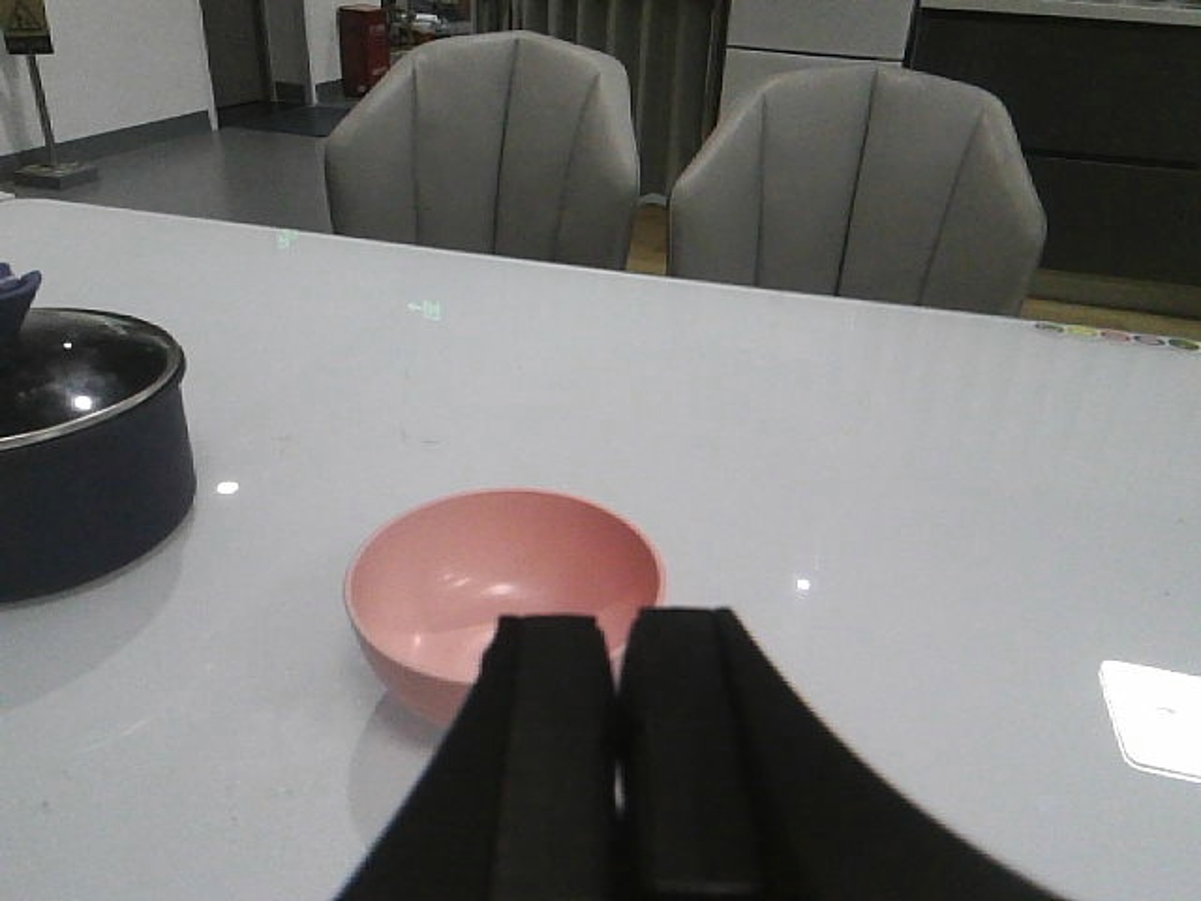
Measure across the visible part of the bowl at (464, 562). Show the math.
Actual span ≈ 13.2 cm
Opposite edges: (360, 641), (644, 538)
Span in the image = √((644 - 360)² + (641 - 538)²) = 302 px
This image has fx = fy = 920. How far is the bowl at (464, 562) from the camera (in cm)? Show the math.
Depth = focal length × actual span / span in the image = 920 × 13.2 / 302 = 40.2 cm
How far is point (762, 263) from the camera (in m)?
1.306
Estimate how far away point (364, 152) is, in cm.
136.8
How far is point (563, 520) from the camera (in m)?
0.439
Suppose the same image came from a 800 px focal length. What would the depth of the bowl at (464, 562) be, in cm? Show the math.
Depth = focal length × actual span / span in the image = 800 × 13.2 / 302 = 35.0 cm
